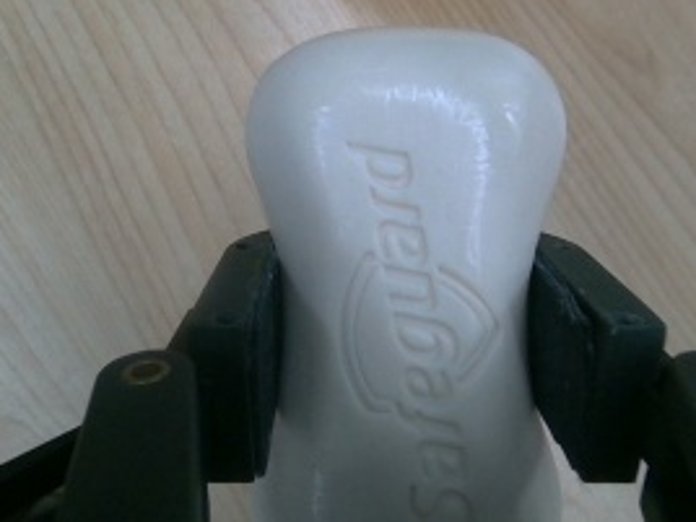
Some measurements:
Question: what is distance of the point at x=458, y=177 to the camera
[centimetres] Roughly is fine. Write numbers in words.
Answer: eight centimetres

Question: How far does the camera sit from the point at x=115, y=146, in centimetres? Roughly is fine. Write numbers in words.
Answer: seventeen centimetres

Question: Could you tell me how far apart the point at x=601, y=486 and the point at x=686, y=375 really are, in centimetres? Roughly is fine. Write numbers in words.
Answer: eleven centimetres

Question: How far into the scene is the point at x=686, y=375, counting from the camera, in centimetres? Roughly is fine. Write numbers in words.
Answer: seven centimetres

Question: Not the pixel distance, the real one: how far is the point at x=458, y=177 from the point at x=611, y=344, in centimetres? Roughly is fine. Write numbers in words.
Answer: three centimetres

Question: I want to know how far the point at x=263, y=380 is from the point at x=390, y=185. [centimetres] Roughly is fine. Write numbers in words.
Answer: three centimetres

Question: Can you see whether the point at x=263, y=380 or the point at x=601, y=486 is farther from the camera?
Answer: the point at x=601, y=486

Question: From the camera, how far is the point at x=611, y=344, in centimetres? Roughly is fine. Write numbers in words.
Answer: seven centimetres

